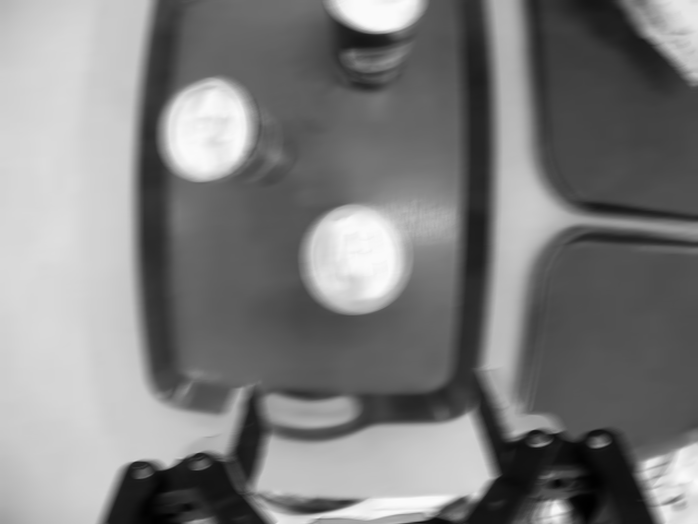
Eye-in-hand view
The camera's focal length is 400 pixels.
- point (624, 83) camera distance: 286 millimeters
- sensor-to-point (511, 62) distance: 291 millimeters
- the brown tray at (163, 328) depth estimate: 322 millimeters
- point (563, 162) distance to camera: 301 millimeters
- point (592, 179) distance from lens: 303 millimeters
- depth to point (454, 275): 318 millimeters
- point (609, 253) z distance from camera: 313 millimeters
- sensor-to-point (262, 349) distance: 332 millimeters
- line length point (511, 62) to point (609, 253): 195 millimeters
